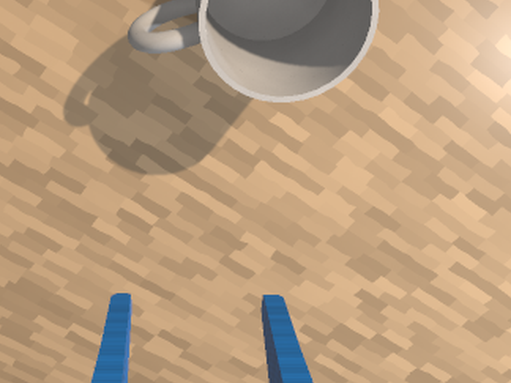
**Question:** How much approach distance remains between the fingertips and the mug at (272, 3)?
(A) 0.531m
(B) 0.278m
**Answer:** B

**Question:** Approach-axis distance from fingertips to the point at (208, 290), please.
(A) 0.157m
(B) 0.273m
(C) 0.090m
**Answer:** B

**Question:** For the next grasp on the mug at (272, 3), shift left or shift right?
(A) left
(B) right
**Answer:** B

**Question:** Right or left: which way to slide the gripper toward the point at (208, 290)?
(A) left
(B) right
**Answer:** B

